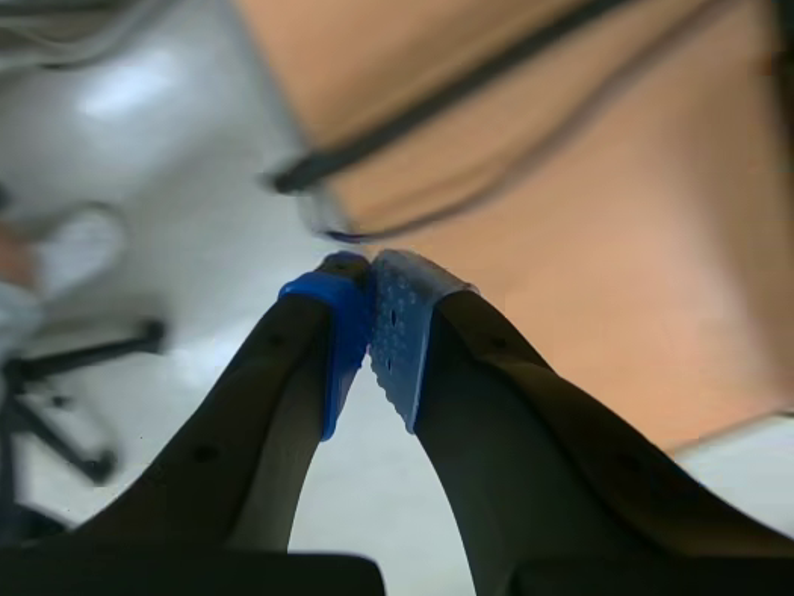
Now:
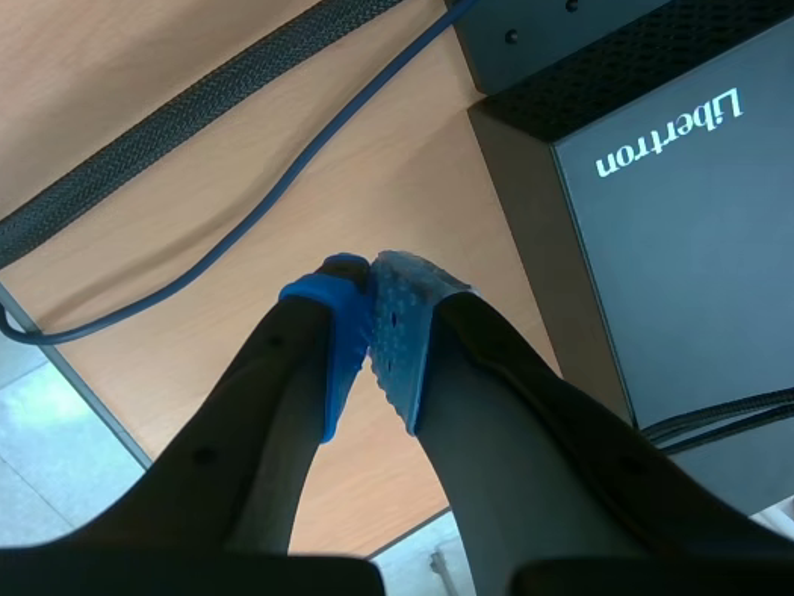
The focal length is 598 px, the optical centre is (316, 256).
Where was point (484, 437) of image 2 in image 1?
on the gripper
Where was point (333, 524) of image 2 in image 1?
hidden
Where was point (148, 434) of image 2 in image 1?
hidden
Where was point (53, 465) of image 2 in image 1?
hidden
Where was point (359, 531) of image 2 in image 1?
hidden
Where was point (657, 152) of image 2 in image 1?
out of view
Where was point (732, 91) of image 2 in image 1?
out of view
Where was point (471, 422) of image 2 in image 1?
on the gripper
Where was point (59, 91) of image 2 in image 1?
[404, 30]
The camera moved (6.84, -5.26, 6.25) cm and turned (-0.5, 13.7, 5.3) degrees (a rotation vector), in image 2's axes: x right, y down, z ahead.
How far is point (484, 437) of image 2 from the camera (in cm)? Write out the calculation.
Match in image 1: it moves with the camera, so can't triangulate
Depth by eye ≈ 8.7 cm
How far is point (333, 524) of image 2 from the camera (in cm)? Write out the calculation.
Match in image 1: hidden, so can't triangulate
Depth by eye ≈ 37.3 cm
